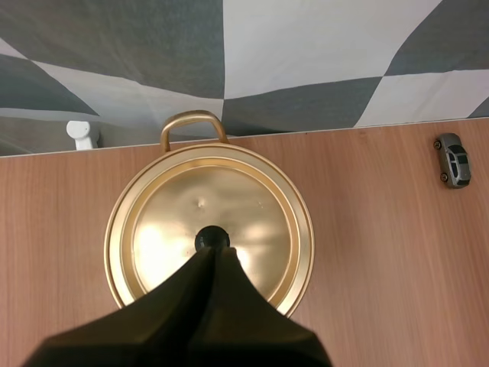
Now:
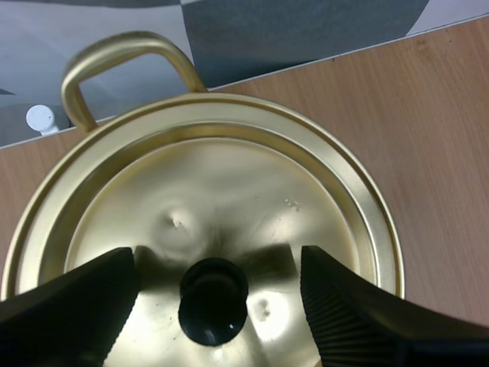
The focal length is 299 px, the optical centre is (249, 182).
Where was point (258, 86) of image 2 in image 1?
[257, 141]
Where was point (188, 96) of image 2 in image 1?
[219, 144]
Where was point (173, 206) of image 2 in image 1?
[199, 197]
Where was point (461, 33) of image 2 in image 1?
[388, 132]
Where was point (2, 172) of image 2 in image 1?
[94, 163]
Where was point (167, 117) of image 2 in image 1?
[206, 150]
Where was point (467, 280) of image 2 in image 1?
[373, 290]
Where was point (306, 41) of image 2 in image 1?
[289, 121]
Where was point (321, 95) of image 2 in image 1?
[295, 153]
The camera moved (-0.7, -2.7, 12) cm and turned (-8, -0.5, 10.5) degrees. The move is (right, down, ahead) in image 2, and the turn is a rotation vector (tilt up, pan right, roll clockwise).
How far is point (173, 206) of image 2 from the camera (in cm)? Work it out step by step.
Same point in image 1: (199, 197)
Lens distortion: small
Corrected for the turn = (199, 197) rotated by (8, 0.5, -10.5) degrees = (201, 164)
Shift in y = 164 - 206 = -42 px
Pixels from centre = 164 - 182 = -18 px
Depth = (focal length * move down - pixels from centre * move ahead) / shift = (299 * (-2.7) - (-18) * 12) / (-42) = (-807.3 - (-216)) / (-42) = -591.3 / (-42) = 14.1 cm
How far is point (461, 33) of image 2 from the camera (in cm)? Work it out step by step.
Same point in image 1: (388, 132)
Lens distortion: small
Corrected for the turn = (388, 132) rotated by (8, 0.5, -10.5) degrees = (381, 61)
Shift in x = 381 - 461 = -80 px
Pixels from centre = 381 - 249 = 132 px
Depth = (focal length * move right - pixels from centre * move ahead) / shift = (299 * (-0.7) - 132 * 12) / (-80) = (-209.3 - 1584) / (-80) = -1793.3 / (-80) = 22.4 cm
